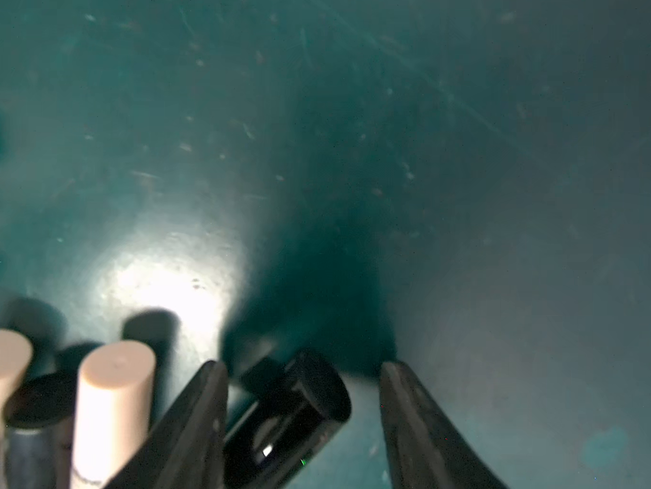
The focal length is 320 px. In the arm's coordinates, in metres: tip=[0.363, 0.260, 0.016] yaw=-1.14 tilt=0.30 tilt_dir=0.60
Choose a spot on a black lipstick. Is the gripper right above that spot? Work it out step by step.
Black lipstick: at (289, 414)
Spot straight below the gripper: (298, 381)
Offset right in the picture ≈ -0.001 m
Offset up in the picture ≈ 0.004 m
Picture right, in the arm's axes = (cos(yaw), sin(yaw)) = (cos(-1.14), sin(-1.14)) = (0.418, -0.909)
Picture up, in the arm's axes = (-sin(yaw), cos(yaw)) = (0.909, 0.418)
Move = offset right · picture right + offset up · picture up = -0.001 · (0.418, -0.909) + 0.004 · (0.909, 0.418) = (0.003, 0.003) m
Goal = tip + move = (0.363, 0.260) + (0.003, 0.003) = (0.366, 0.263) m
Distance to move = √(0.003² + 0.003²) = 0.004 m
Lined up (within 0.02 m)? 0.004 < 0.02, so yes
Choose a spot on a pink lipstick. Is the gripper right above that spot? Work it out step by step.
Pink lipstick: at (111, 405)
Spot straight below the gripper: (298, 381)
Offset right in the picture ≈ -0.050 m
Offset up in the picture ≈ 0.000 m
Picture right, in the arm's axes = (cos(yaw), sin(yaw)) = (cos(-1.14), sin(-1.14)) = (0.418, -0.909)
Picture up, in the arm's axes = (-sin(yaw), cos(yaw)) = (0.909, 0.418)
Move = offset right · picture right + offset up · picture up = -0.050 · (0.418, -0.909) + 0.000 · (0.909, 0.418) = (-0.021, 0.045) m
Goal = tip + move = (0.363, 0.260) + (-0.021, 0.045) = (0.342, 0.305) m
Distance to move = √((-0.021)² + 0.045²) = 0.050 m
Lined up (within 0.02 m)? 0.050 ≥ 0.02, so no
